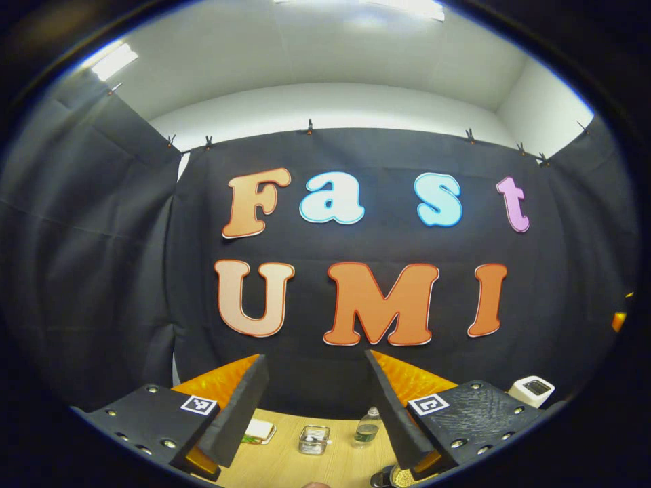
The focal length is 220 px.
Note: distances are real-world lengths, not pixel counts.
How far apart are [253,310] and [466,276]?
53.9 cm

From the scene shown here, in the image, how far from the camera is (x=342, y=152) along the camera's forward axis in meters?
0.550

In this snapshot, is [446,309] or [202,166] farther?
[202,166]

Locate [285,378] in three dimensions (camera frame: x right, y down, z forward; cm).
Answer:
(-9.6, 39.6, 45.5)

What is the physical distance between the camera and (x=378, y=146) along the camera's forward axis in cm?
54.1

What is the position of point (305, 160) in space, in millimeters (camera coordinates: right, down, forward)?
(-53, -263, 561)

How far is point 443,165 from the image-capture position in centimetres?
51.3

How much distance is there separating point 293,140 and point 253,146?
126 mm

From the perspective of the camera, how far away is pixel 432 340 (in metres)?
0.420

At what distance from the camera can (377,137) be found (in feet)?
1.789

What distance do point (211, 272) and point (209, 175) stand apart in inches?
13.83

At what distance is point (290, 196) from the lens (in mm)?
538

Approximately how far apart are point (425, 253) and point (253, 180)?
49.5cm

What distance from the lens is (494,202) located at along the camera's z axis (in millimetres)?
468

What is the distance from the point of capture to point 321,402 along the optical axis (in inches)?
17.09
